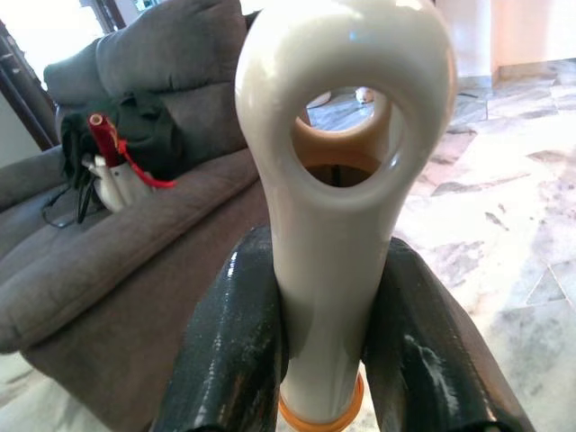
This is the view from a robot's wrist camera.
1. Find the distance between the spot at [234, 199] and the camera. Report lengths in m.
0.893 metres
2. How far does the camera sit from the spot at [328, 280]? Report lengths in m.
0.062 metres
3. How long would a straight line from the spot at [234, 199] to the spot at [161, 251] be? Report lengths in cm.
20.6 centimetres
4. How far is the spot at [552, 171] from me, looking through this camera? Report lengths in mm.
1354 millimetres
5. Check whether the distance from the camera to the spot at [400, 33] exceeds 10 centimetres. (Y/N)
N
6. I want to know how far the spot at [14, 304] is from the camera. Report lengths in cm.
64.7 centimetres
